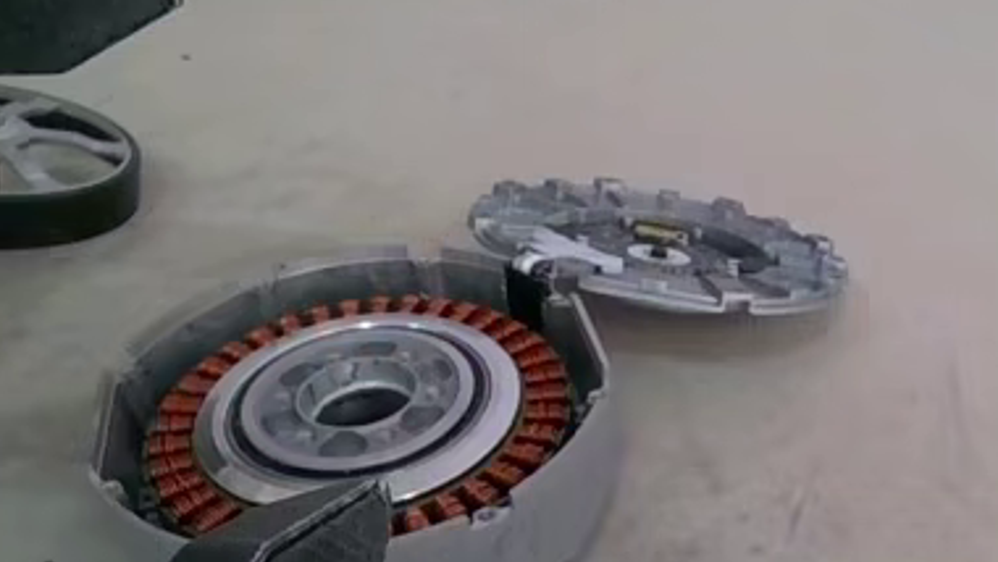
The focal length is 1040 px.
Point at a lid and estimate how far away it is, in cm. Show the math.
Pixel: (668, 253)
Opposite edges: (470, 215), (843, 280)
Span in the image = √((843 − 470)² + (280 − 215)²) = 379 px
Real span ≈ 8.9 cm
Distance = focal length × real span ÷ span in the image = 1040 × 8.9 ÷ 379 = 24.4 cm
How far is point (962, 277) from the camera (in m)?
0.257
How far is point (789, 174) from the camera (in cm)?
30.2
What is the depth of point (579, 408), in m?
0.198
